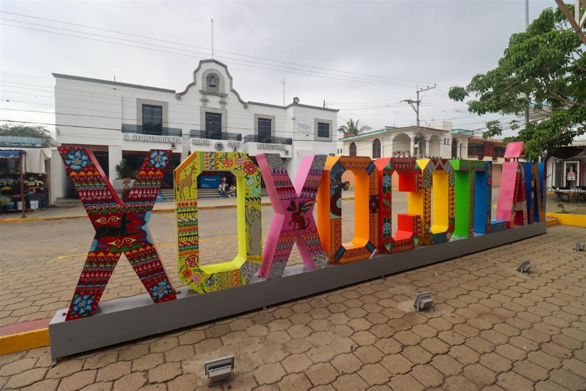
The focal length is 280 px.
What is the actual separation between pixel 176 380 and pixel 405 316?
2.37 m

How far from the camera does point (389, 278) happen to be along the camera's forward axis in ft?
14.2

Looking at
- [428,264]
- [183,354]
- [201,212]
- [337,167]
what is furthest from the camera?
[201,212]

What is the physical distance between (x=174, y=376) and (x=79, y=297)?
115cm

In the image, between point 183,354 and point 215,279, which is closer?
point 183,354

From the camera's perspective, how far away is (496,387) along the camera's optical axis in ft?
6.98

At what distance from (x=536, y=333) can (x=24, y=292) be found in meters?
6.27

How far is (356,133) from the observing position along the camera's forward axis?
112ft

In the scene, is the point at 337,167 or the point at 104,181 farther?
the point at 337,167

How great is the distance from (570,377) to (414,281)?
2.01m

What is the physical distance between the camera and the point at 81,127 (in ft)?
54.0

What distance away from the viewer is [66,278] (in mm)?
4453

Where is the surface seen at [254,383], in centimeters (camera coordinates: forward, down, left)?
(218, 144, 29)

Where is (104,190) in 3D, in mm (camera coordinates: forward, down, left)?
(2623, -49, 1740)

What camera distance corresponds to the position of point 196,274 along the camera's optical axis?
2951 millimetres

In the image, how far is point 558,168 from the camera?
18.7m

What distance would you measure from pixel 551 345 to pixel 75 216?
14557 millimetres

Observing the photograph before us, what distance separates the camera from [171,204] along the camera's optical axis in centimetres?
1568

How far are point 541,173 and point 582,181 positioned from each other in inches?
589

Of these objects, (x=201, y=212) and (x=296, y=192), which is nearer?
(x=296, y=192)

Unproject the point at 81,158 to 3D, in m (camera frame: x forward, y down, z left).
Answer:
(2.53, -0.33, 1.88)

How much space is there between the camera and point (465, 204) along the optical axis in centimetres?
530

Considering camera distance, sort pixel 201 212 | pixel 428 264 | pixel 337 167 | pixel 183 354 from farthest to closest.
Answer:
pixel 201 212 → pixel 428 264 → pixel 337 167 → pixel 183 354
